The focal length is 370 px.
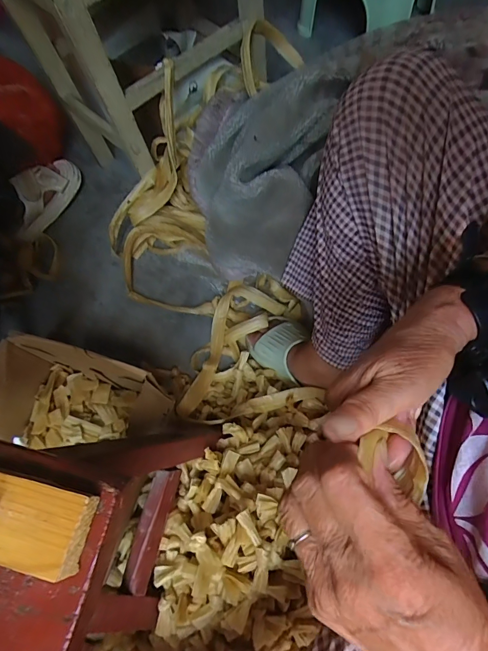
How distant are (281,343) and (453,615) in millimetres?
462

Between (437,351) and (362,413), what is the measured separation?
0.209 ft

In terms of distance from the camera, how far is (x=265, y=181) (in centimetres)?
55.9

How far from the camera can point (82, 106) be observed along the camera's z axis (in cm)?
73.7

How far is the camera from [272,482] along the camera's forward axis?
1.489ft

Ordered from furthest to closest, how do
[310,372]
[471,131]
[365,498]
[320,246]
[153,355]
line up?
[153,355], [310,372], [320,246], [471,131], [365,498]

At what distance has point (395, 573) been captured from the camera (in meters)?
0.148

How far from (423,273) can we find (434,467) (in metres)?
0.158

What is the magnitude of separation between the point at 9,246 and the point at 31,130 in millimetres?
264

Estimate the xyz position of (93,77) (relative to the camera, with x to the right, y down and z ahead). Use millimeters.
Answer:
(-226, -372, 570)

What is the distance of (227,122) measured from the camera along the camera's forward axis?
0.672 m

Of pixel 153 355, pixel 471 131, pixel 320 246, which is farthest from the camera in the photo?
pixel 153 355

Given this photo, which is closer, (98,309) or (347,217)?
(347,217)

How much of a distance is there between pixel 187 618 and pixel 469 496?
1.092ft

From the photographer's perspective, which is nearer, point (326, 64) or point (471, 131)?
point (471, 131)

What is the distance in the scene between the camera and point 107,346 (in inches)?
29.05

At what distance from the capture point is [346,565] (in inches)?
6.33

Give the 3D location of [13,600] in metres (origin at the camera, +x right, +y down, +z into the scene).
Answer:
(-0.135, 0.161, 0.216)

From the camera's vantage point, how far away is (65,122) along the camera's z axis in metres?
0.860

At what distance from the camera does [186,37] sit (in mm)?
777

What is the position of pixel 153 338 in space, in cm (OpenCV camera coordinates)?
(-18.1, 2.6, 74.0)

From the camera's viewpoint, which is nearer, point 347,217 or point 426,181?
point 426,181

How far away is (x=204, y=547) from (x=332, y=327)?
0.298m
